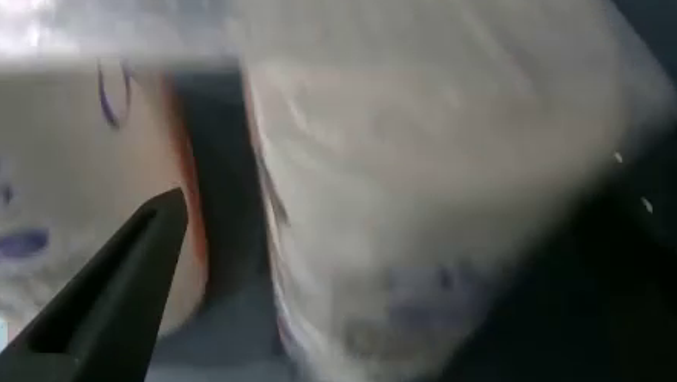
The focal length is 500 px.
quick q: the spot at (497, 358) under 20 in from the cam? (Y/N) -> Y.
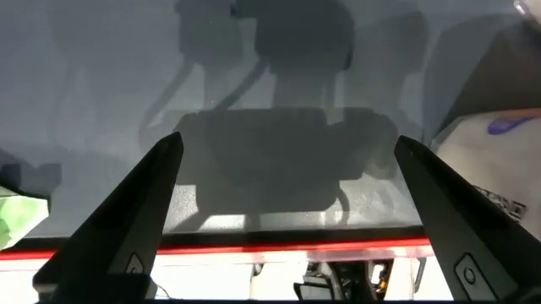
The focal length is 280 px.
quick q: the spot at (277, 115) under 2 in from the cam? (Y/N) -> N.
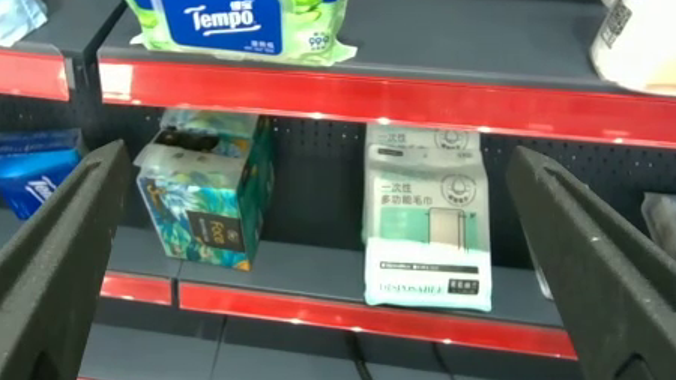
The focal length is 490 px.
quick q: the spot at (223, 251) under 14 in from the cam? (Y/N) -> N.
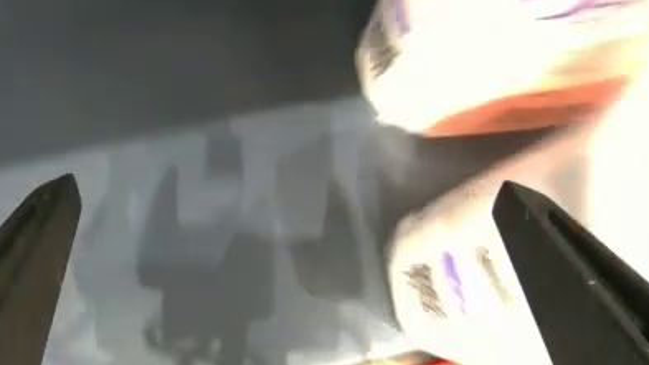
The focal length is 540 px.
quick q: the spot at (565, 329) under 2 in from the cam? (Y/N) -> N.
